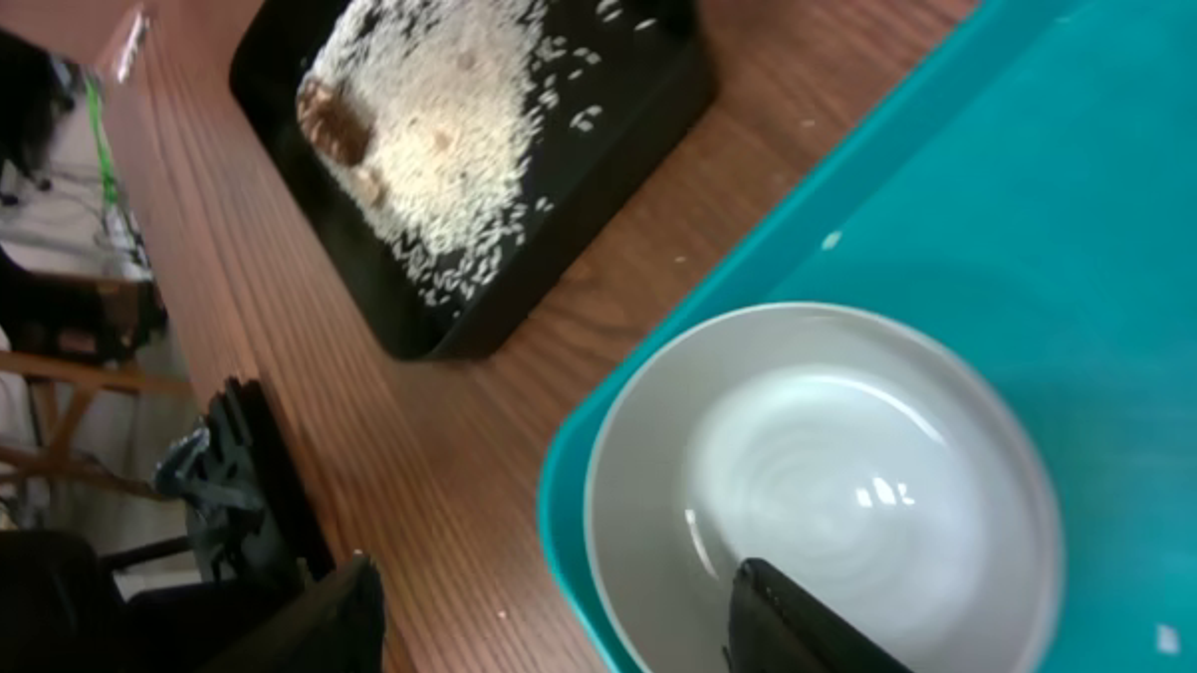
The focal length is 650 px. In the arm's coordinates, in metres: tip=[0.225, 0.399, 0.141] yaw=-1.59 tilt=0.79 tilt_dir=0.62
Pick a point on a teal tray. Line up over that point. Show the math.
Teal tray: pixel (1000, 198)
Going straight down, the gripper lands at: (776, 527)
Error right in the picture ~ 0.071 m
Error up in the picture ~ 0.101 m
Picture right, in the arm's axes = (cos(yaw), sin(yaw)) = (cos(-1.59), sin(-1.59)) = (-0.019, -1.000)
Picture up, in the arm's axes = (-sin(yaw), cos(yaw)) = (1.000, -0.019)
Move = error right * picture right + error up * picture up = 0.071 * (-0.019, -1.000) + 0.101 * (1.000, -0.019) = (0.100, -0.073) m
New position = tip + move = (0.225, 0.399) + (0.100, -0.073) = (0.325, 0.326) m
Distance to move = sqrt(0.100**2 + (-0.073)**2) = 0.124 m
Lined up already (within 0.02 m)? 0.124 >= 0.02, so no
